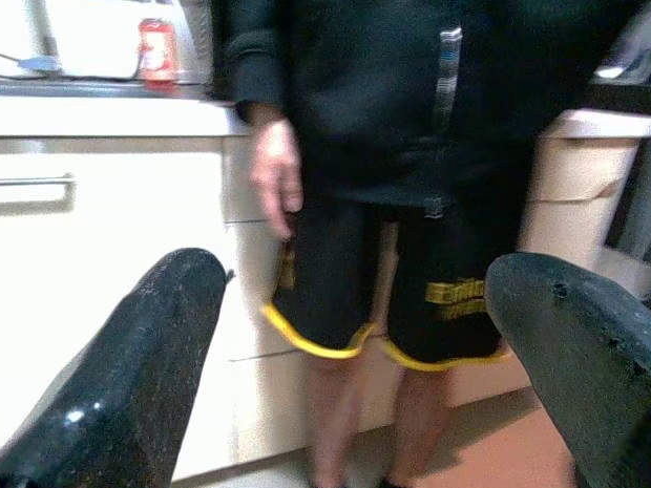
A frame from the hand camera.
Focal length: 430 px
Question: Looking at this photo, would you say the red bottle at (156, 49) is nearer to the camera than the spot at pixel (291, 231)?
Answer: no

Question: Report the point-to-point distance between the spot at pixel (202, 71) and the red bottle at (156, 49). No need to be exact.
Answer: around 0.10 metres

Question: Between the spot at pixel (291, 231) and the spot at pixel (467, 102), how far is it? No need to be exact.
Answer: around 0.26 metres

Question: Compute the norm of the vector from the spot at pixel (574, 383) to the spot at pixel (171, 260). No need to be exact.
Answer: around 0.08 metres

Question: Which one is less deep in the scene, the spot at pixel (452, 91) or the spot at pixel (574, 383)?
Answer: the spot at pixel (574, 383)

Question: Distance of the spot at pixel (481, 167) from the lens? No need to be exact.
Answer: around 0.46 metres

